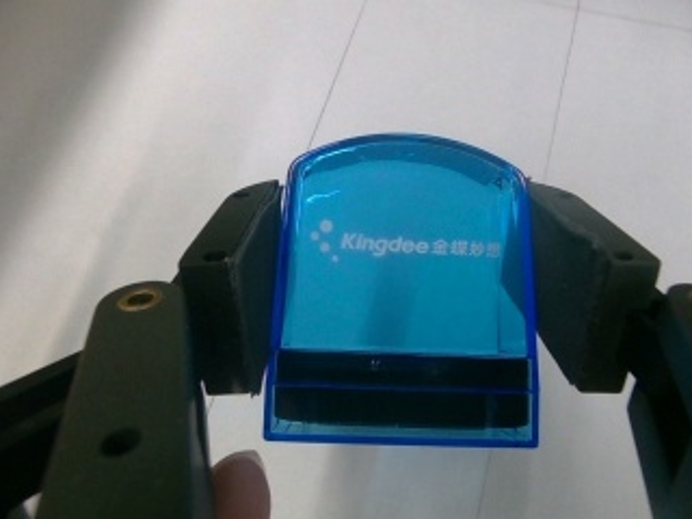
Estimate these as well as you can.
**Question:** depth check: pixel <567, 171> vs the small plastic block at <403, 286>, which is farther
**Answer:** That's pixel <567, 171>.

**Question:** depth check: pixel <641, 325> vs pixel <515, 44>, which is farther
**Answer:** That's pixel <515, 44>.

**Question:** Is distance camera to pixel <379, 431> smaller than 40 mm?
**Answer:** No

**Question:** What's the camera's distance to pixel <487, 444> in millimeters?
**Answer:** Depth: 90 mm.

